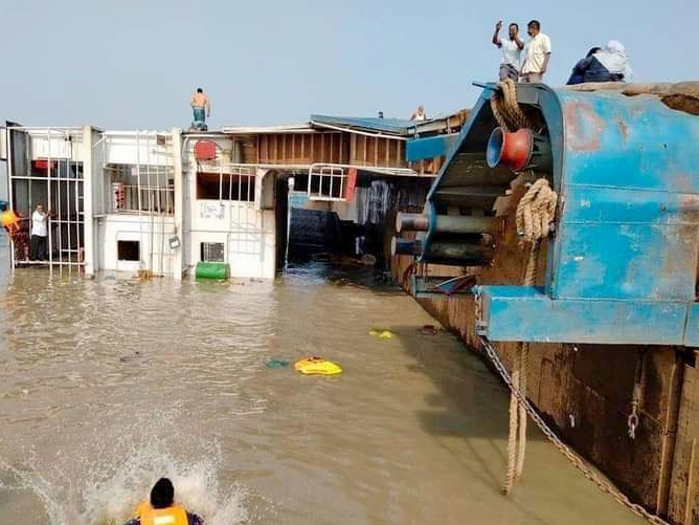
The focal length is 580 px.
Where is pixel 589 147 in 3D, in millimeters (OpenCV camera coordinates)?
(1998, -958, 4833)

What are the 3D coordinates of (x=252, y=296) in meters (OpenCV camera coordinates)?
(-2.74, 0.95, 16.24)

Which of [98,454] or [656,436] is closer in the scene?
[656,436]

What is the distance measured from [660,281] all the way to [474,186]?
3649 millimetres

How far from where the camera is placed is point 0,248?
2643cm

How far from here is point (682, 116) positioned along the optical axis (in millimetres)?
4968

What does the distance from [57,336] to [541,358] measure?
899 cm

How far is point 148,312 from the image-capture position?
44.3ft

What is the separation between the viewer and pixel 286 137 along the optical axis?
17279 millimetres

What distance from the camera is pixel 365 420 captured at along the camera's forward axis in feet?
25.8

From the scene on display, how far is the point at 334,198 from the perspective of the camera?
16242mm

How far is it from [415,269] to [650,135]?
810 centimetres

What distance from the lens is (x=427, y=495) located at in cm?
602

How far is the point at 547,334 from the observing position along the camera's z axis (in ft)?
16.1

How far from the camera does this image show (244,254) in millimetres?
18657

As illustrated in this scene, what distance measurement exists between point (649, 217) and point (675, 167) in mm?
463

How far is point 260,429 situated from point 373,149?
33.9 ft

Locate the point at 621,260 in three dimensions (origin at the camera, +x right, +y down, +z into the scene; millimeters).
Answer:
(2311, -18, 4941)

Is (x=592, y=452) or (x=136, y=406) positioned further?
(x=136, y=406)

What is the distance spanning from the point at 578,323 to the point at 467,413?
146 inches

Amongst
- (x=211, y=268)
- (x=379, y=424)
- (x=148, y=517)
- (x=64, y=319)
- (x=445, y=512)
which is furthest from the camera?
(x=211, y=268)

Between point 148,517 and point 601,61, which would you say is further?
point 601,61

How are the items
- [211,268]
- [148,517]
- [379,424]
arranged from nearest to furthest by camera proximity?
[148,517] → [379,424] → [211,268]
